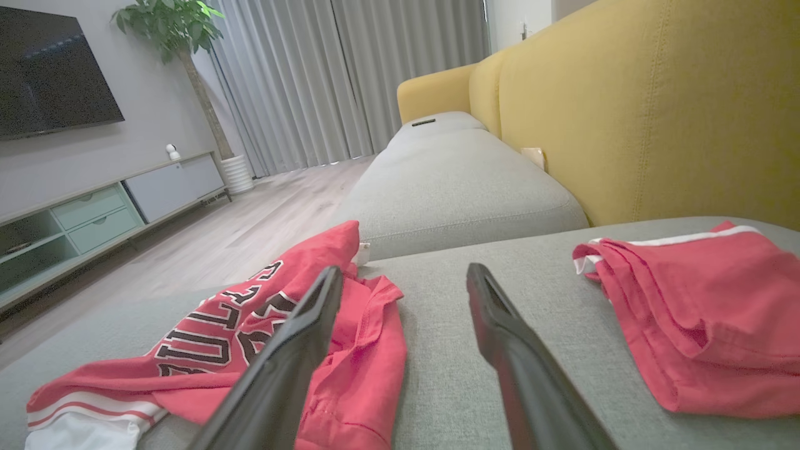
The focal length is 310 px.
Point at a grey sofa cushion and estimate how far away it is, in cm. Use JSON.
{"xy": [451, 192], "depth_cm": 66.4}
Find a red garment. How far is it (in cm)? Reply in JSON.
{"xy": [701, 289], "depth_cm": 19.0}
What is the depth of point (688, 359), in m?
0.174
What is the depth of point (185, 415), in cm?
21.4
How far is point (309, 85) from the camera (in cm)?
342.4
